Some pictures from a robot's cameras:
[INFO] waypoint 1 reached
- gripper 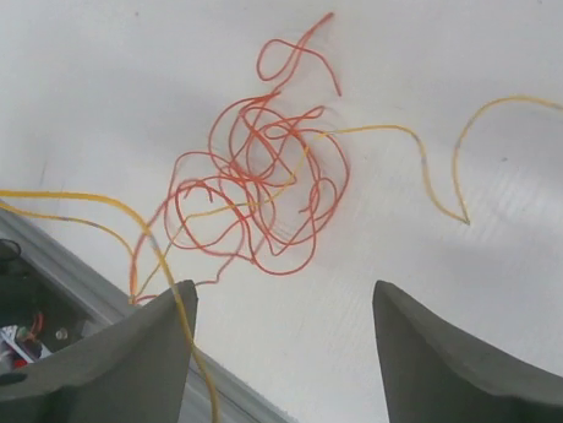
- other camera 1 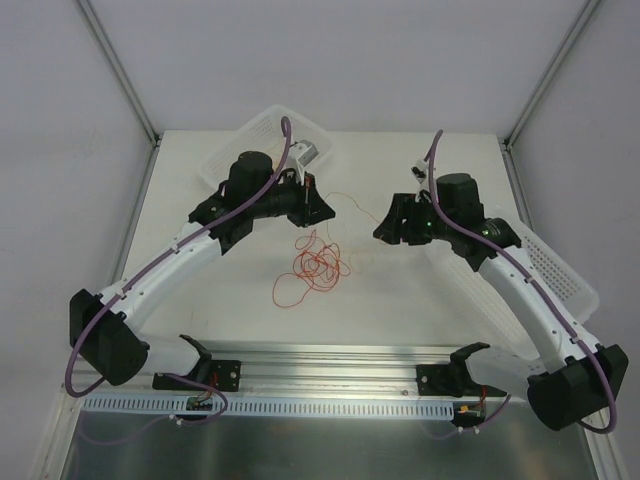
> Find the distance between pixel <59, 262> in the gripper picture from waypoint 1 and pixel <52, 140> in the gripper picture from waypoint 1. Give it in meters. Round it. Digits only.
0.14
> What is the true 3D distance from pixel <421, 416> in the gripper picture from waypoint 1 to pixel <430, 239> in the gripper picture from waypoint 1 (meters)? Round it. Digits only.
0.27
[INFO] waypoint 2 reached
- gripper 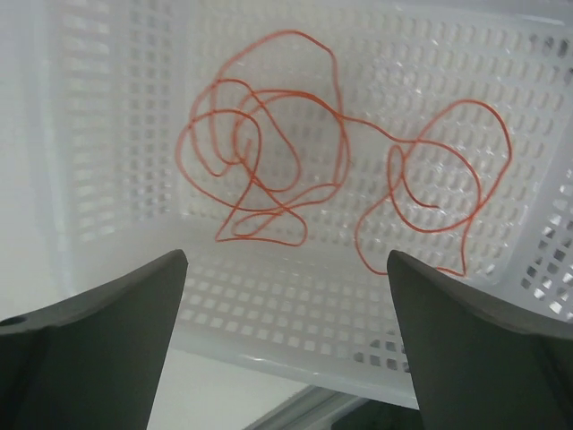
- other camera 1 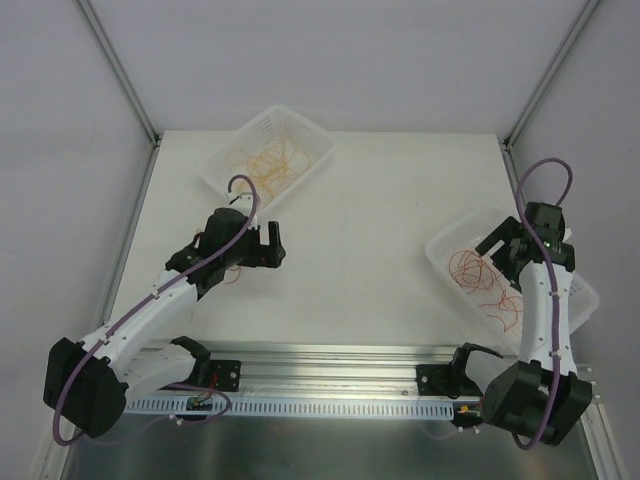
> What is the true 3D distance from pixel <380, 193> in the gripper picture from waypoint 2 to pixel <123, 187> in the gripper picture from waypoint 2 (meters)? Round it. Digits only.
0.19
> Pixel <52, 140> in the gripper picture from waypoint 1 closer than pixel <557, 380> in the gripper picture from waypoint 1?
no
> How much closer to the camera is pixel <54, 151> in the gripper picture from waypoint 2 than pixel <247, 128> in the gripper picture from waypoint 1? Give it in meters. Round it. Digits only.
0.23
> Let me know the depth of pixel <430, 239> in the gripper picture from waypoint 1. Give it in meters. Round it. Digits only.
0.35
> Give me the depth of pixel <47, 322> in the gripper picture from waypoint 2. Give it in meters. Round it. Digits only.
0.07
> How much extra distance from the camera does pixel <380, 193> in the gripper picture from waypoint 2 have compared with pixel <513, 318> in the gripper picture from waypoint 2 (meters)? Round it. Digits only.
0.19
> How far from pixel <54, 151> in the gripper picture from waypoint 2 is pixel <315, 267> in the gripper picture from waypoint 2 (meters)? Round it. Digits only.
0.20
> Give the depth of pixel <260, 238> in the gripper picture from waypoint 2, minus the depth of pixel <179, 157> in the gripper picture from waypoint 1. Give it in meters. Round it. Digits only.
-0.17
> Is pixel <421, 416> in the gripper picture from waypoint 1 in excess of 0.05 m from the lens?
yes
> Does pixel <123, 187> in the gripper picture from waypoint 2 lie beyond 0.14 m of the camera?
yes
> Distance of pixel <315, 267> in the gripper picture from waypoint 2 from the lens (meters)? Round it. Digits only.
0.29
